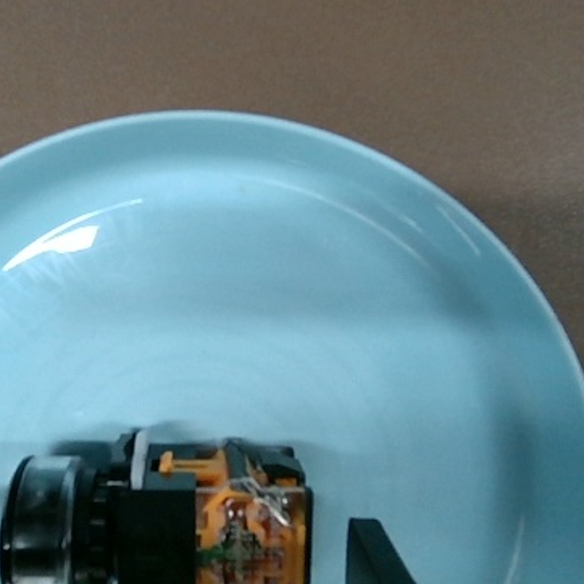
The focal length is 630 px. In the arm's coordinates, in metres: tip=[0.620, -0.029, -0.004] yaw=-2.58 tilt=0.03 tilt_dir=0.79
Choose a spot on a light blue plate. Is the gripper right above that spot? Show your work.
Light blue plate: at (216, 276)
Going straight down, the gripper lands at: (162, 553)
Offset right in the picture ≈ 0.015 m
Offset up in the picture ≈ 0.073 m
Picture right, in the arm's axes = (cos(yaw), sin(yaw)) = (cos(-2.58), sin(-2.58)) = (-0.846, -0.533)
Picture up, in the arm's axes = (-sin(yaw), cos(yaw)) = (0.533, -0.846)
Move = offset right × picture right + offset up × picture up = 0.015 × (-0.846, -0.533) + 0.073 × (0.533, -0.846) = (0.026, -0.070) m
New position = tip + move = (0.620, -0.029) + (0.026, -0.070) = (0.646, -0.099) m
Length of the move = √(0.026² + (-0.070)²) = 0.075 m
Lined up (within 0.02 m)? 0.075 ≥ 0.02, so no
